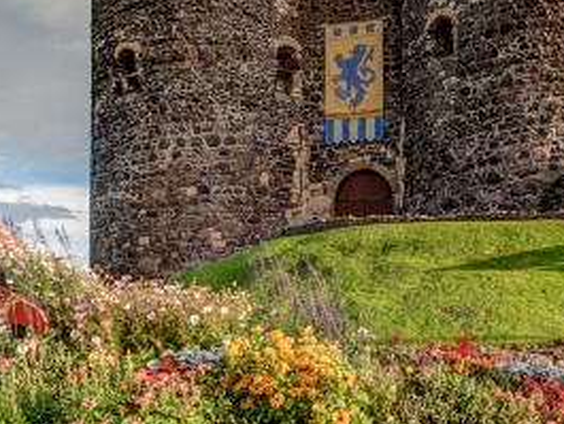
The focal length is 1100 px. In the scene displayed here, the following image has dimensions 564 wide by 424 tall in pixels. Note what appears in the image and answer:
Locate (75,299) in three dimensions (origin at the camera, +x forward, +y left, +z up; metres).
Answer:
(9.50, 1.76, -0.74)

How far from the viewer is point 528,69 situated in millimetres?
23657

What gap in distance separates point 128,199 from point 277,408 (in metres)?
22.8

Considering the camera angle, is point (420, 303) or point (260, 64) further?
point (260, 64)

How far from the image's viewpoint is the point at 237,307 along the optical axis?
10.4m

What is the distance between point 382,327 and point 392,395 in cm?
778

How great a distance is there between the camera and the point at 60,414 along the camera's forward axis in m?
7.45

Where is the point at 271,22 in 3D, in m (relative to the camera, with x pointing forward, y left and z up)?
(29.23, 0.28, 5.09)

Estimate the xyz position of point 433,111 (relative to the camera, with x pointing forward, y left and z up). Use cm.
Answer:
(2565, -356, 236)

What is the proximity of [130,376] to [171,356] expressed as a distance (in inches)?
25.7

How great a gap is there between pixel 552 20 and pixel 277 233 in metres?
7.92

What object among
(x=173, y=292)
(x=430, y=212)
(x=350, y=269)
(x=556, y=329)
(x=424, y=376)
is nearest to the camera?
(x=424, y=376)

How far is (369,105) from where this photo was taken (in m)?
28.6

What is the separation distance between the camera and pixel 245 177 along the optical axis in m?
29.0

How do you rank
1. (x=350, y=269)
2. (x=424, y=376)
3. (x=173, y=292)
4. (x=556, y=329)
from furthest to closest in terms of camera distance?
(x=350, y=269) > (x=556, y=329) > (x=173, y=292) > (x=424, y=376)

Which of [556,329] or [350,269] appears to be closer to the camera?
[556,329]

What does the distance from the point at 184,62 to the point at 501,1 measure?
9.15 meters

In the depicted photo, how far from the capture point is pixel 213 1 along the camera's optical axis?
29.2m

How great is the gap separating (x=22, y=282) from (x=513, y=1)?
1699 cm

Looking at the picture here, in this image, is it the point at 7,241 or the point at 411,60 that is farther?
the point at 411,60

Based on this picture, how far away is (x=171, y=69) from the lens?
29369 mm

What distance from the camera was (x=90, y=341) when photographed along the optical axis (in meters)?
9.03

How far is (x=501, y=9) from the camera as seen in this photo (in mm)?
24050
